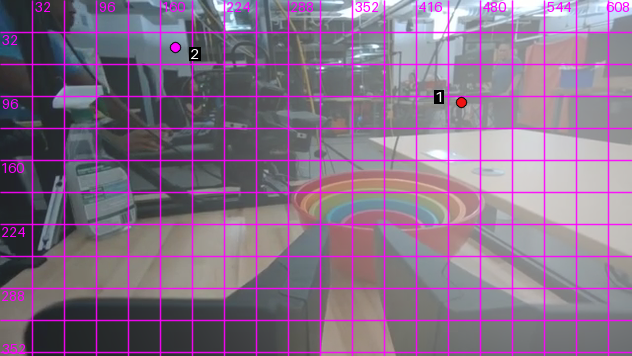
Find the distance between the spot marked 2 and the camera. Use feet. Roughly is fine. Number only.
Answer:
12
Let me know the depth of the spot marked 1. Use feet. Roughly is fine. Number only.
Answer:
11
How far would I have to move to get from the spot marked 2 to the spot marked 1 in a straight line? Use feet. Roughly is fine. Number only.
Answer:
10
